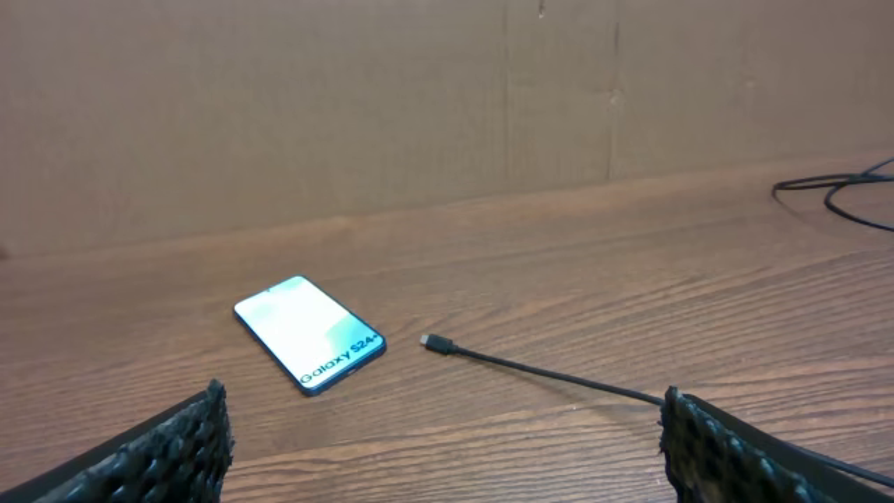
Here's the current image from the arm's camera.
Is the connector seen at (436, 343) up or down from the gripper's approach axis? Down.
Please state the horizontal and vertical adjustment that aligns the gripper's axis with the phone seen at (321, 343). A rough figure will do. Left by 4in; down by 6in.
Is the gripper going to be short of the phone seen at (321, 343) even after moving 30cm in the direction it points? No.
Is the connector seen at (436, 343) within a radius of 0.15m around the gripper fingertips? No.
